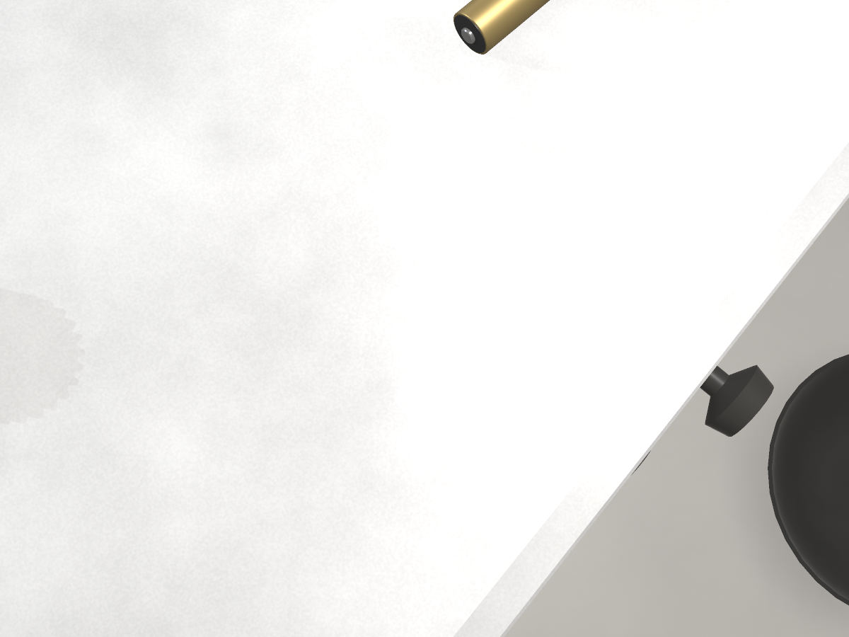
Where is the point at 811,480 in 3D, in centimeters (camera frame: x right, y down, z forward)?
(28.1, 11.7, 76.9)

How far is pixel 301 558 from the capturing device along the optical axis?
0.27 metres

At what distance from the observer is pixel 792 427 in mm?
759

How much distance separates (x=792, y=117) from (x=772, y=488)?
0.46m

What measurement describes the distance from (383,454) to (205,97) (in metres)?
0.11

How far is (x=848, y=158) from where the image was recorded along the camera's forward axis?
0.33 m

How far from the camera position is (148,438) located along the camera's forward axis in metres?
0.28

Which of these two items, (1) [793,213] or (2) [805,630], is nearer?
(1) [793,213]

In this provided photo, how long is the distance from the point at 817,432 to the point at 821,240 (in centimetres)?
15.2

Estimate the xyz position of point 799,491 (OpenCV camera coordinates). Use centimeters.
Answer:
(26.9, 12.4, 76.3)

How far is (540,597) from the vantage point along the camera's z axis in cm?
73.8

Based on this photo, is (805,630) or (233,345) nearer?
(233,345)

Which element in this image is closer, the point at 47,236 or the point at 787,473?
the point at 47,236

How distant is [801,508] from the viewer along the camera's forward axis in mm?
759

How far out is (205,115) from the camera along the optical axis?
0.30 metres

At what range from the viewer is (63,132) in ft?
0.98

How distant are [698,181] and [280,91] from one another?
124 mm

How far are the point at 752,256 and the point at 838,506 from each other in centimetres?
52.9

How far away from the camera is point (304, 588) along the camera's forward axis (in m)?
0.27

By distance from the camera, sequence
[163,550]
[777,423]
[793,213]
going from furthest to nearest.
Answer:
1. [777,423]
2. [793,213]
3. [163,550]

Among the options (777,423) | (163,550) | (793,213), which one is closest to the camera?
(163,550)

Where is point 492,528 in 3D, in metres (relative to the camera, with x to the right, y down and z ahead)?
(0.018, 0.055, 0.278)

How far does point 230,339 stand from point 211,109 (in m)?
0.07
